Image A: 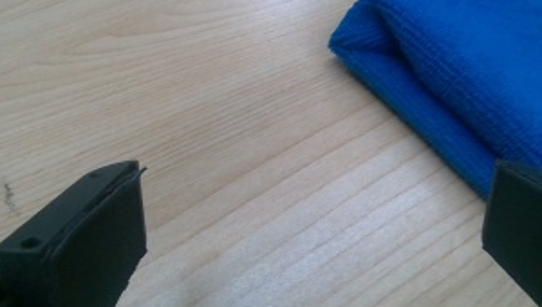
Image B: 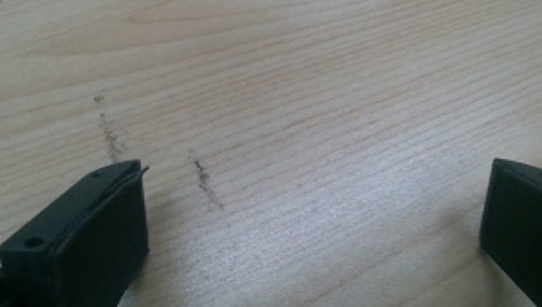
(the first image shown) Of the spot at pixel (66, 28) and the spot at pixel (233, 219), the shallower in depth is the spot at pixel (233, 219).
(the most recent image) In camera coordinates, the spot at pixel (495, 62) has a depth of 4.9 in.
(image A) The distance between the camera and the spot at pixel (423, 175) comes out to 5.9 in.
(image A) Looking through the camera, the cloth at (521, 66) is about 5.8 in away.
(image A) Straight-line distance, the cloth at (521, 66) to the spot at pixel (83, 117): 6.9 in.
